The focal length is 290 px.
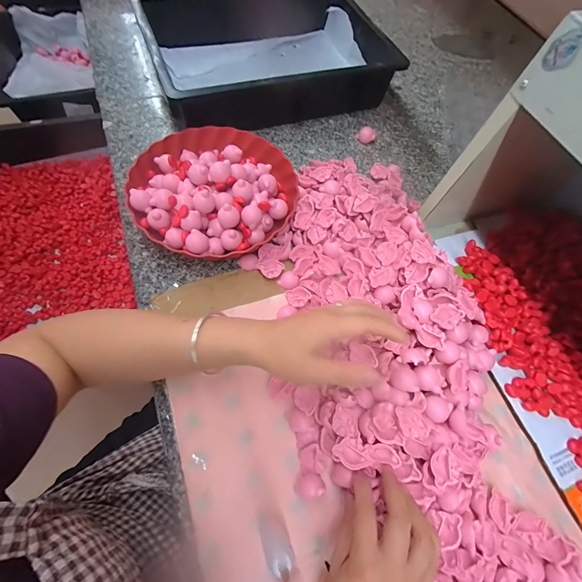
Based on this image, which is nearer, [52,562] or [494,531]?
[52,562]

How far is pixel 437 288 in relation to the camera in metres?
0.368

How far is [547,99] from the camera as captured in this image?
0.255 meters

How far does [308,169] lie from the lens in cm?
47.4

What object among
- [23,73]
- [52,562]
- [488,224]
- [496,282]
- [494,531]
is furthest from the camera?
[23,73]

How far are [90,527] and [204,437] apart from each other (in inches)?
4.41

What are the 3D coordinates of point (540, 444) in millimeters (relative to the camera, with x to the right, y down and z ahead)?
(296, 182, 341)

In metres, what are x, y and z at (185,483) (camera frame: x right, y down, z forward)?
(-0.111, 0.201, 0.301)

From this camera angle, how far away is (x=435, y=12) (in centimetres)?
79.9

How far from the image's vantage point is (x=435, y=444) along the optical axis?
0.305 metres

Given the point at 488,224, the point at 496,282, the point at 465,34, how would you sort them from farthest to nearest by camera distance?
the point at 465,34, the point at 488,224, the point at 496,282

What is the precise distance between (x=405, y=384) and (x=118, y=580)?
0.290 meters

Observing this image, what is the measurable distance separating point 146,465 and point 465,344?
0.470 metres

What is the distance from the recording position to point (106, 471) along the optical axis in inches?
15.48

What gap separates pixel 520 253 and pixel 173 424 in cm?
53.0

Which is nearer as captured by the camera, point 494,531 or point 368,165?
point 494,531

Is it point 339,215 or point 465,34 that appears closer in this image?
point 339,215

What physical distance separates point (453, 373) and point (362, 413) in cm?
11.6

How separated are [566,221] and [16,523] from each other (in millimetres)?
719

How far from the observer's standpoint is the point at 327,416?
303 mm

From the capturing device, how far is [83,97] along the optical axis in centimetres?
75.8

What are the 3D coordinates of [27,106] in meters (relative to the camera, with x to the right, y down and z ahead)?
(-0.636, -0.445, 0.696)

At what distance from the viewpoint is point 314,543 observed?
0.293 metres
